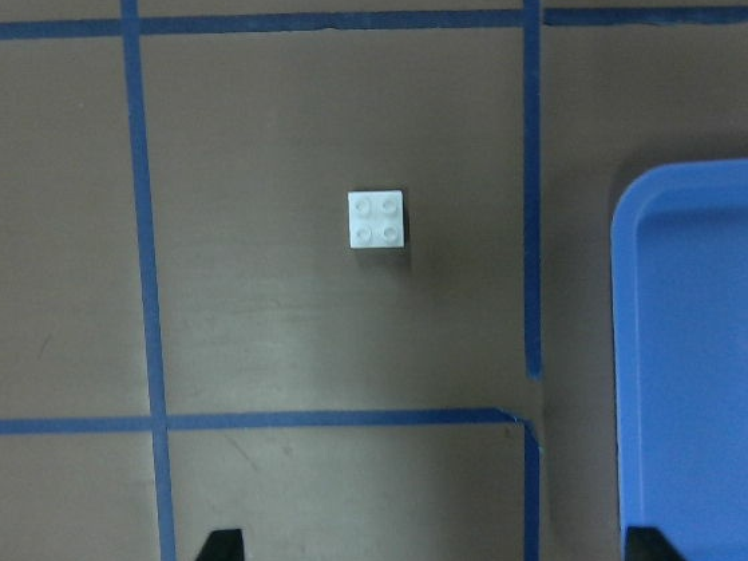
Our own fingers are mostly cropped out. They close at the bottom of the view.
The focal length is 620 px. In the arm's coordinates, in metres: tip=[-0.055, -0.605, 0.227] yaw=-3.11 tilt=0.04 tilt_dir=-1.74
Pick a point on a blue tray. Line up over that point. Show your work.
Blue tray: pixel (711, 236)
Spot straight below the gripper: (408, 373)
Gap right in the picture ≈ 0.190 m
Gap up in the picture ≈ 0.084 m
Picture right, in the arm's axes = (cos(yaw), sin(yaw)) = (cos(-3.11), sin(-3.11)) = (-1.000, -0.032)
Picture up, in the arm's axes = (-sin(yaw), cos(yaw)) = (0.032, -1.000)
Move = gap right · picture right + gap up · picture up = 0.190 · (-1.000, -0.032) + 0.084 · (0.032, -1.000) = (-0.187, -0.090) m
Target = tip + move = (-0.055, -0.605) + (-0.187, -0.090) = (-0.242, -0.695) m
Length of the move = √((-0.187)² + (-0.090)²) = 0.208 m
Already lined up (within 0.02 m)? 0.208 ≥ 0.02, so no
